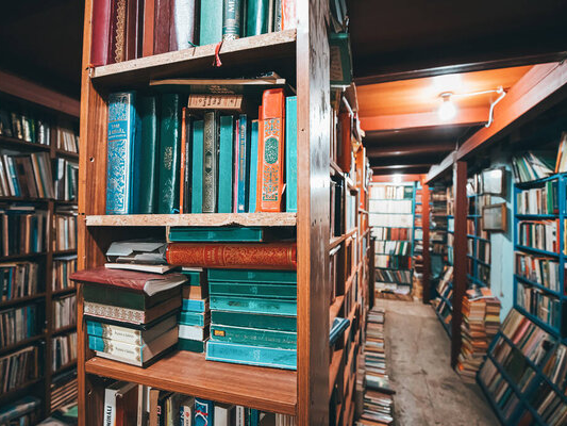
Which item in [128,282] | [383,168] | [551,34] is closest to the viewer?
[128,282]

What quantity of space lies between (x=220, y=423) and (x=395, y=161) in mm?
4912

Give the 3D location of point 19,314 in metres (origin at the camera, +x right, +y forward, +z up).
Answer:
(-1.87, 1.93, -0.72)

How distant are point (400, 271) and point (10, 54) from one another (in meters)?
6.65

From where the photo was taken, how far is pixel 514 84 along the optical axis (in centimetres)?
197

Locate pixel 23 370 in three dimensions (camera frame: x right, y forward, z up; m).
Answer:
(-1.85, 1.93, -1.11)

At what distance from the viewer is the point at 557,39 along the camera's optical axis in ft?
4.46

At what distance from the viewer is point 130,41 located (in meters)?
0.76

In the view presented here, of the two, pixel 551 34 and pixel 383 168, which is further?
pixel 383 168

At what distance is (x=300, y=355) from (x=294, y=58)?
688 mm

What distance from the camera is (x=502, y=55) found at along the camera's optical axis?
144cm

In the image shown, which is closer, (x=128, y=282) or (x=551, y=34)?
(x=128, y=282)

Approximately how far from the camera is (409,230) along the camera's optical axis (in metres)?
6.28

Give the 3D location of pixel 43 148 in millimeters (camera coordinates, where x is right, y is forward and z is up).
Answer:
(-1906, 2156, 510)

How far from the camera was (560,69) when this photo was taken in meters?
1.48

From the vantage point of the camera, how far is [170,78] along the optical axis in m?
0.75

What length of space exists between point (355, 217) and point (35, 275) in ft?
8.11

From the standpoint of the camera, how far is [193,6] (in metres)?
0.73

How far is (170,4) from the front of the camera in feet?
2.41

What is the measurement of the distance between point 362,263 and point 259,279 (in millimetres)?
2227

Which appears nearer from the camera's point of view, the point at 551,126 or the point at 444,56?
the point at 444,56

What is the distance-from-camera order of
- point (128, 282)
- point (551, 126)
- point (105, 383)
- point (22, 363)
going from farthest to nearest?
point (551, 126), point (22, 363), point (105, 383), point (128, 282)

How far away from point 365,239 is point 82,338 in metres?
3.12
